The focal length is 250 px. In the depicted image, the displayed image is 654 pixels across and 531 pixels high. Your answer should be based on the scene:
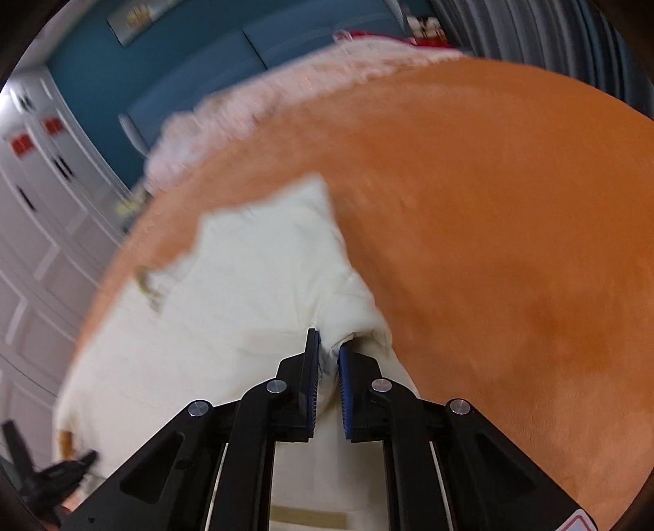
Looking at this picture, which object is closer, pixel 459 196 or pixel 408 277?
pixel 408 277

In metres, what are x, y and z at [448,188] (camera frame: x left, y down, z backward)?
(-0.119, -0.084, -0.219)

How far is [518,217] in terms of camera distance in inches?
6.46

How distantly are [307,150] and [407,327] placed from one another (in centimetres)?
39.7

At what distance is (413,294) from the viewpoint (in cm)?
16.9

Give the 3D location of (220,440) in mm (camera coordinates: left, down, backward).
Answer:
(33, 52, -61)

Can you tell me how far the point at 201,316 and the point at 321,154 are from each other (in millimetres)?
315

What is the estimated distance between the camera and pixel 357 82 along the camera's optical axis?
0.82 meters

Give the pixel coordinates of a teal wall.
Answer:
(172, 65)

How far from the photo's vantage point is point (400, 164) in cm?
27.8

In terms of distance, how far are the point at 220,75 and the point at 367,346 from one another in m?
1.63

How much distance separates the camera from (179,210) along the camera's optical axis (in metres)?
0.60

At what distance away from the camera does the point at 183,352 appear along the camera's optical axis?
0.23 metres

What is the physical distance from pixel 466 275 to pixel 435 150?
197 millimetres

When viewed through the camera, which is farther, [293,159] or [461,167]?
[293,159]

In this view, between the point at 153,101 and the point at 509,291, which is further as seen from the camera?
the point at 153,101

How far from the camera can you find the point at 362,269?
0.662 feet

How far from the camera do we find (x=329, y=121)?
0.52 meters

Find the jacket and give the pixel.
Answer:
(254, 278)
